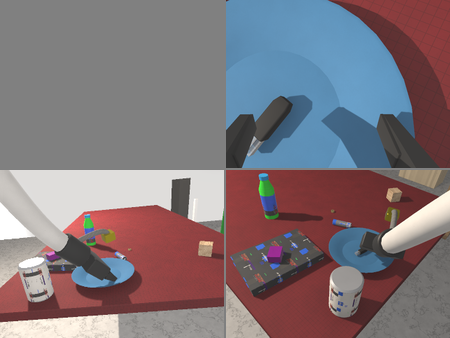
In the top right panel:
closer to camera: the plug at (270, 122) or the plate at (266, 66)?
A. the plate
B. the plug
B
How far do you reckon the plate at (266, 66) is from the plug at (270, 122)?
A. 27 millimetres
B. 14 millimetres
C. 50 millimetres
C
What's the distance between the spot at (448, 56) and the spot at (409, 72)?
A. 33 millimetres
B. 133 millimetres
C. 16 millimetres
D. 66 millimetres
A
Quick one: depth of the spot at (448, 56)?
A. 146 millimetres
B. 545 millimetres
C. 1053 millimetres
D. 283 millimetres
A
